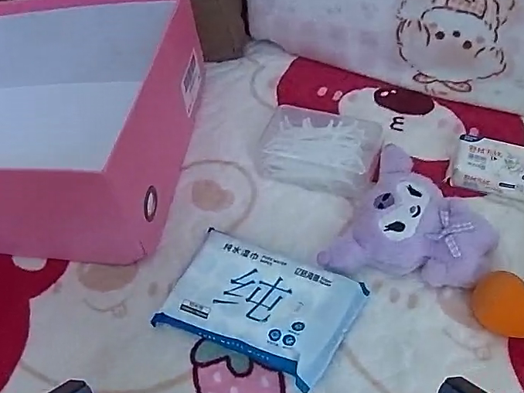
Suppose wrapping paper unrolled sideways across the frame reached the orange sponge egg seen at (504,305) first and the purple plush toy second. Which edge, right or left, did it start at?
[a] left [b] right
b
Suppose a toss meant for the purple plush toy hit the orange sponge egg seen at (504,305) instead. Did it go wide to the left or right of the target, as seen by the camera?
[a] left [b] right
b
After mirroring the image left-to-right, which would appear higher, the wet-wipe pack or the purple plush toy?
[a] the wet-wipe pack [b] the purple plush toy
b
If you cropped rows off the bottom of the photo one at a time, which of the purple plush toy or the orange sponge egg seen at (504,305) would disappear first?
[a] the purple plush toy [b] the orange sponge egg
b
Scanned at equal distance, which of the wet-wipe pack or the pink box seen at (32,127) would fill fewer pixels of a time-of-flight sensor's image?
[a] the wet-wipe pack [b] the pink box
a
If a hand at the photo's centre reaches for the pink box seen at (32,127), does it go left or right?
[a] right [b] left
b
